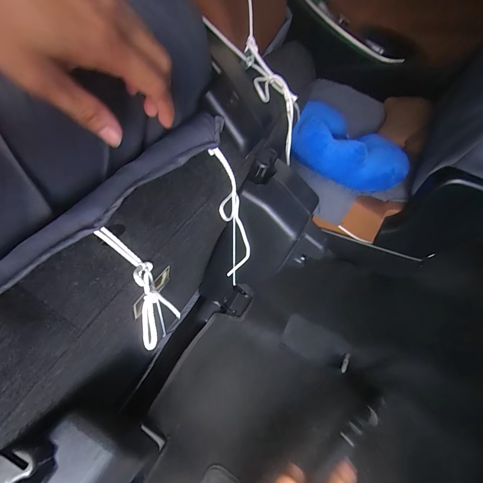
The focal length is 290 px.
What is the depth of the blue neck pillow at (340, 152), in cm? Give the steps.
Edge pixels: (296, 122), (402, 182)
Actual size ≈ 31.1 cm
Size in pixels = √((402 - 296)² + (182 - 122)²) = 122 px
Distance from the camera = focal length · actual size / size in pixels = 290 · 31.1 / 122 = 73.9 cm
